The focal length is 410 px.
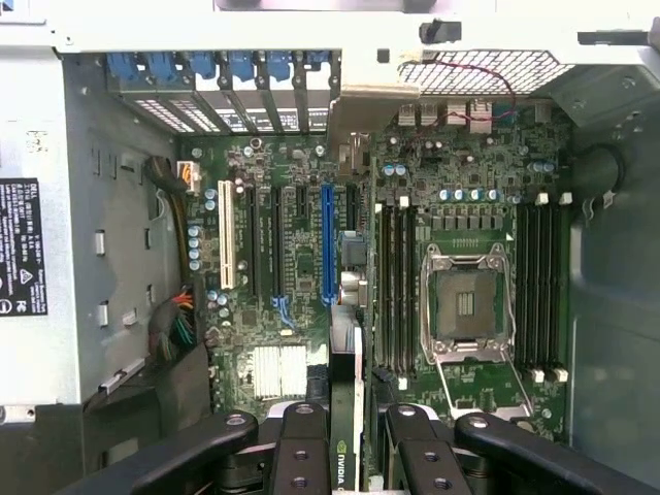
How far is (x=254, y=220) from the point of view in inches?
13.05

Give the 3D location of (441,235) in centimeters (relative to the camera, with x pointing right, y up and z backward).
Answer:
(9.4, 1.4, -34.0)

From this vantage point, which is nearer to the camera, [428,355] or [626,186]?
[626,186]

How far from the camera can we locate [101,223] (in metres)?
0.217

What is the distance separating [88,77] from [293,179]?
16.3cm

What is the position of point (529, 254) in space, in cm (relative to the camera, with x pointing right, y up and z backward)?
(16.9, -0.2, -34.1)

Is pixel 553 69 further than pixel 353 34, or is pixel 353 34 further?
pixel 553 69

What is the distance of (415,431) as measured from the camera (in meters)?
0.095

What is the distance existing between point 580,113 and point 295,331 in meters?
0.266

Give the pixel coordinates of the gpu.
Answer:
[357, 414]

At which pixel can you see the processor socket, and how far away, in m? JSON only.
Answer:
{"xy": [462, 304], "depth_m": 0.343}

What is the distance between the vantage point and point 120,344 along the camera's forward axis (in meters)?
0.234

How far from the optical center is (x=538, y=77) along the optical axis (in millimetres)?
262

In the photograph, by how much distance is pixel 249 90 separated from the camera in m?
0.227

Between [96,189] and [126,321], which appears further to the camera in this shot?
[126,321]

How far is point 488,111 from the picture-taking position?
306 millimetres

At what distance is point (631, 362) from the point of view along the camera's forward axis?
277mm

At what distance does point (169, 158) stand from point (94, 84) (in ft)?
0.348

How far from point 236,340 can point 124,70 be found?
0.214 m

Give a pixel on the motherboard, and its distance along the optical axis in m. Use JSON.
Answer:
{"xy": [300, 268], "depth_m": 0.338}
